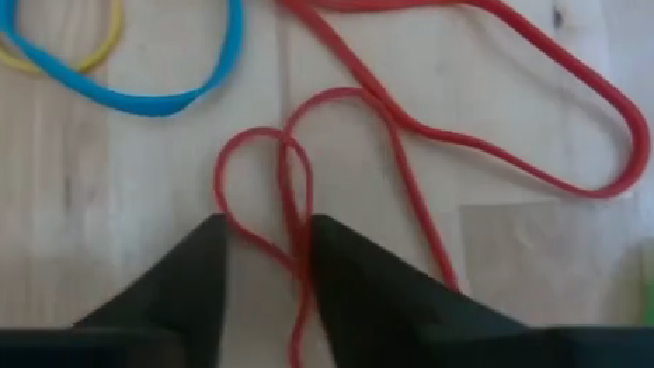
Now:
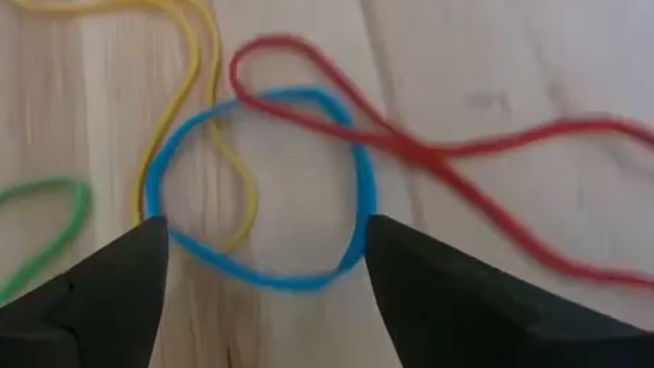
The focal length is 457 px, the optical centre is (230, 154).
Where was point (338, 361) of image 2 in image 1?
[180, 193]
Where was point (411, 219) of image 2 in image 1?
[277, 65]
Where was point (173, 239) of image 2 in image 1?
[25, 55]
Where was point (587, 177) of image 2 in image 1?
[447, 49]
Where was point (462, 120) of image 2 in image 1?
out of view
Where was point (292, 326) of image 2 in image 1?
[139, 155]
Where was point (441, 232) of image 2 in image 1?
[302, 81]
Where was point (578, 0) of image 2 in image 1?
out of view
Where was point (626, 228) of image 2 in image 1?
[470, 99]
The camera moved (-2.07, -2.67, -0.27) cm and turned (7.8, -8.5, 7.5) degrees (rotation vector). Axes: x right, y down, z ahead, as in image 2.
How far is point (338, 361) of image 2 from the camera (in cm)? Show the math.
In image 1: (180, 193)
Lens distortion: small
Corrected for the turn = (180, 193) rotated by (-7.8, 8.5, -7.5) degrees = (257, 258)
Parallax in y = 258 − 361 = -103 px
Pixels from centre = 258 − 154 = 104 px
Depth = (focal length × move down − pixels from centre × move ahead) ÷ parallax = (457 × (-2.67) − 104 × (-0.27)) ÷ (-103) = (-1220.19 − (-28.08)) ÷ (-103) = -1192.11 ÷ (-103) = 11.6 cm
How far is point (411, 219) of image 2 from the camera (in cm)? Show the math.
In image 1: (277, 65)
Lens distortion: small
Corrected for the turn = (277, 65) rotated by (-7.8, 8.5, -7.5) degrees = (337, 117)
Parallax in y = 117 − 219 = -102 px
Pixels from centre = 117 − 154 = -37 px
Depth = (focal length × move down − pixels from centre × move ahead) ÷ parallax = (457 × (-2.67) − (-37) × (-0.27)) ÷ (-102) = (-1220.19 − 9.99) ÷ (-102) = -1230.18 ÷ (-102) = 12.1 cm
